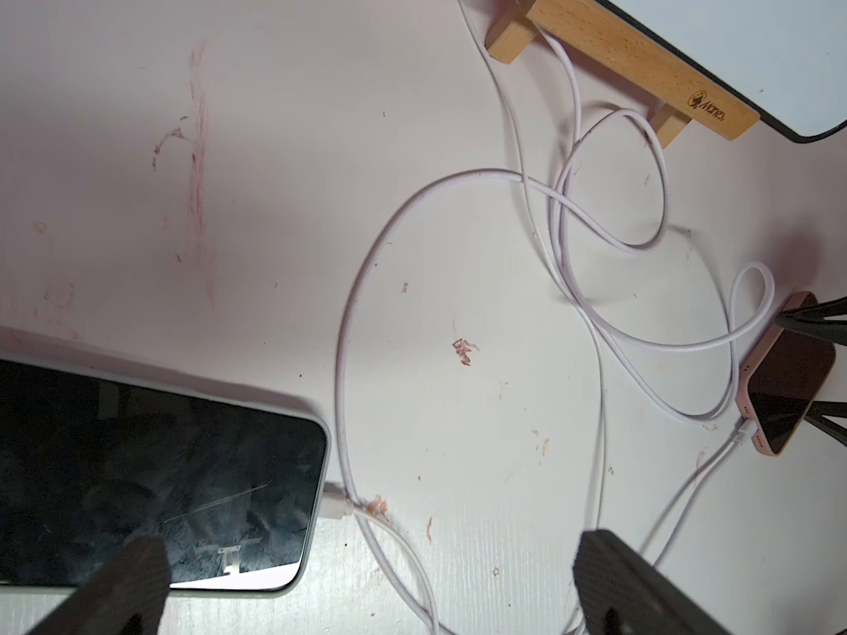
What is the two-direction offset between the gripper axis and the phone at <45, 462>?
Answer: 4.6 inches left, then 1.1 inches down.
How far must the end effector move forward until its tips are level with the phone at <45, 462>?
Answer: 2.1 inches.
